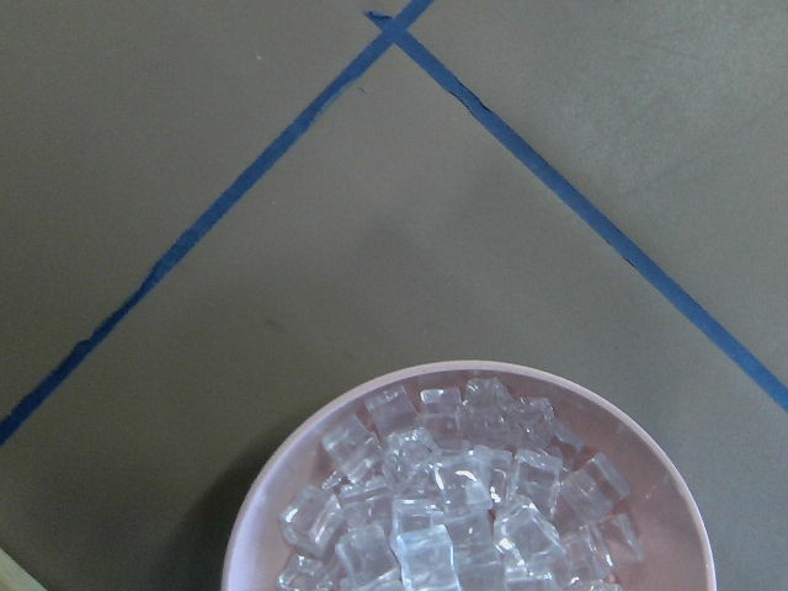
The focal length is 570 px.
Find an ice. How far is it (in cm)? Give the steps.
Pixel: (310, 522)
Edge pixels: (294, 547), (330, 492)
Apparent span = √((330 - 294)² + (547 - 492)²) = 66 px
Real span ≈ 3.2 cm
Depth = focal length · real span / apparent span = 570 · 3.2 / 66 = 27.6 cm
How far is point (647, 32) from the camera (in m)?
0.33
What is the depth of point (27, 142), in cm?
33.3
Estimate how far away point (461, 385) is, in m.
0.27
